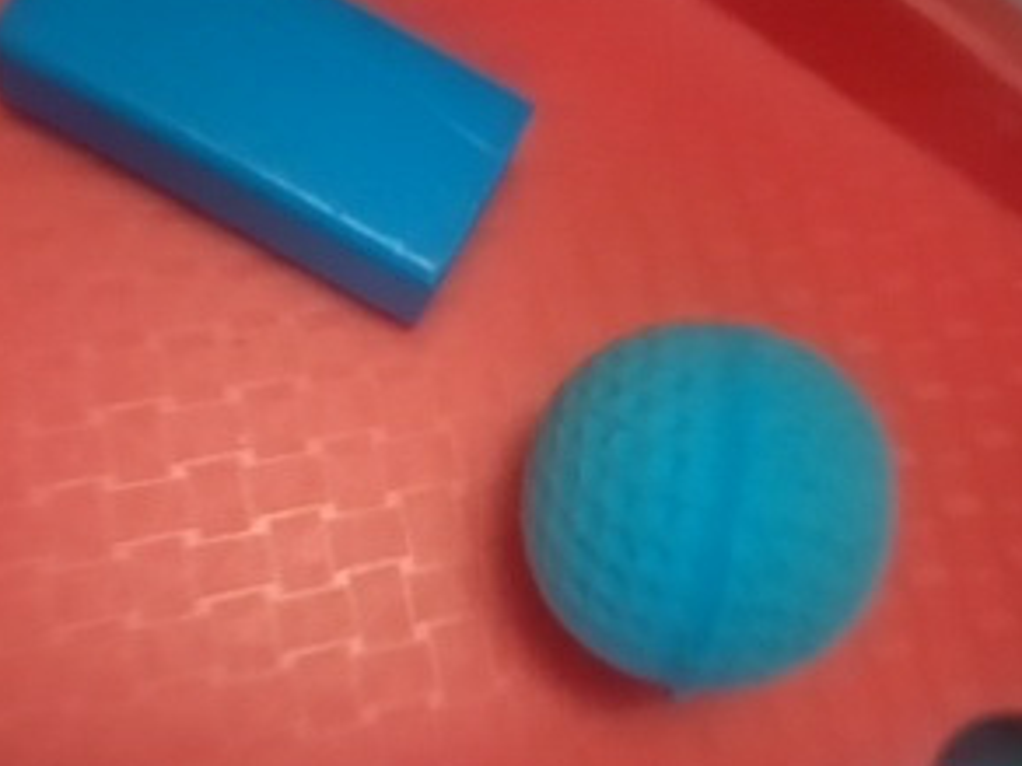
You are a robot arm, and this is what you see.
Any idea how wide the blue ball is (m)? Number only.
0.038
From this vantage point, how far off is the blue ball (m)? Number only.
0.112
